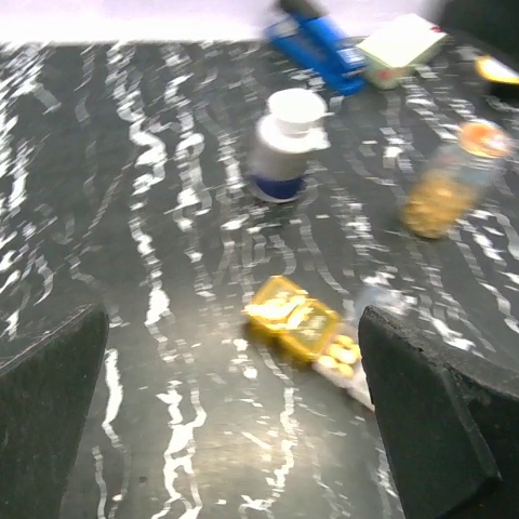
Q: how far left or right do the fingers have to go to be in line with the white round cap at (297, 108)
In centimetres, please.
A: 4.8 centimetres right
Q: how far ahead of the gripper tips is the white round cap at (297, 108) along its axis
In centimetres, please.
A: 21.6 centimetres
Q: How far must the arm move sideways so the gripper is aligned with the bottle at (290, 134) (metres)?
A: 0.043 metres right
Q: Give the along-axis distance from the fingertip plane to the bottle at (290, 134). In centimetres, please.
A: 20.5 centimetres
